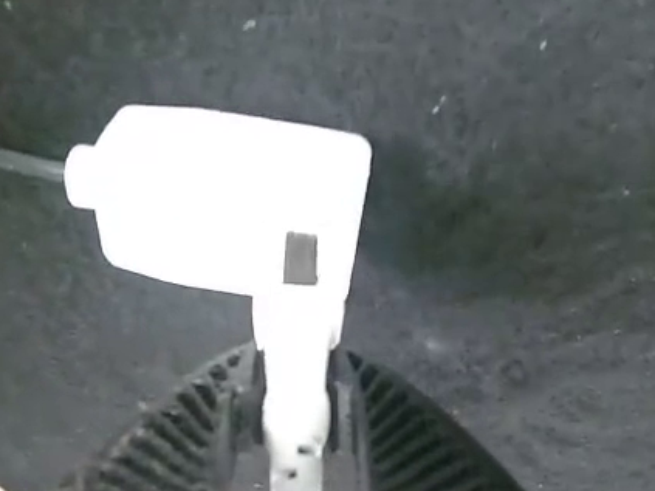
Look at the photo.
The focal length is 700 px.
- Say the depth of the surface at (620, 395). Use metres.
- Roughly 0.166 m
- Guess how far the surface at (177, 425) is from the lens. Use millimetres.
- Roughly 107 mm
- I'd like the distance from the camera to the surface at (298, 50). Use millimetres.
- Roughly 123 mm
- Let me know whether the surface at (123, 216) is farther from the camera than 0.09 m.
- Yes
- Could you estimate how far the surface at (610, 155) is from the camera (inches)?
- Roughly 5.0 in
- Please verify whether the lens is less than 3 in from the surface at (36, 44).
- No
